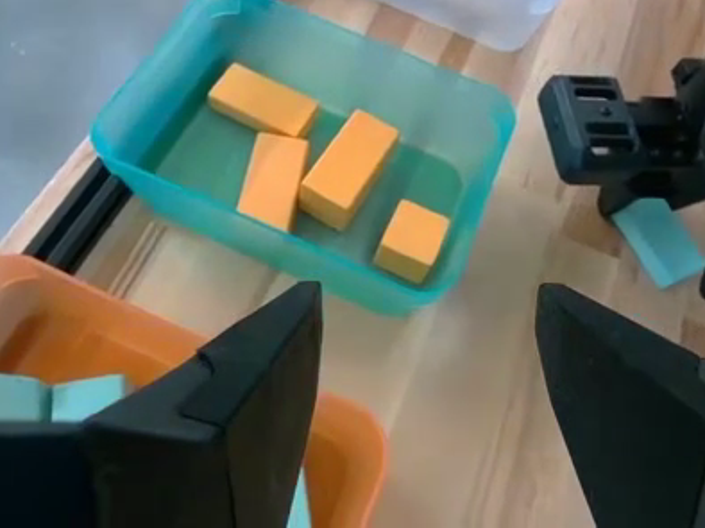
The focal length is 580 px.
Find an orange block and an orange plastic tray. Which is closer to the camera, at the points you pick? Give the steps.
Orange block: at (269, 194), depth ≈ 31.9 cm
Orange plastic tray: at (22, 321), depth ≈ 27.4 cm
Compare the depths: 27.4 < 31.9
Closer to the camera: orange plastic tray
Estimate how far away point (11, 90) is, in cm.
133.4
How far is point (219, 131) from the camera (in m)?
0.349
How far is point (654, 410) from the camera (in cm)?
6.9
